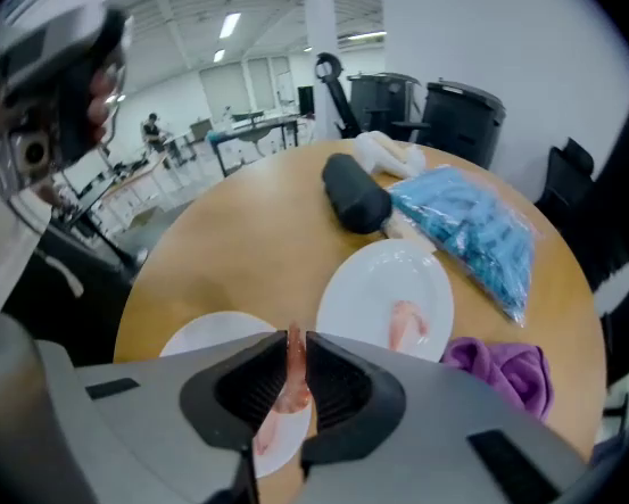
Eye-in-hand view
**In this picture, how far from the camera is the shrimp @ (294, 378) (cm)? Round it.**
10cm

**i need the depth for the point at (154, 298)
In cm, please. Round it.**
17cm

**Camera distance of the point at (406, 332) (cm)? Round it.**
14cm

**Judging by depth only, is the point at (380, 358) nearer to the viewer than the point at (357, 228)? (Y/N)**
Y

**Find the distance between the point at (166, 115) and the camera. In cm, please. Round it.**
276cm

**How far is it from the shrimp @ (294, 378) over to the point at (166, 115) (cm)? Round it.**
584cm

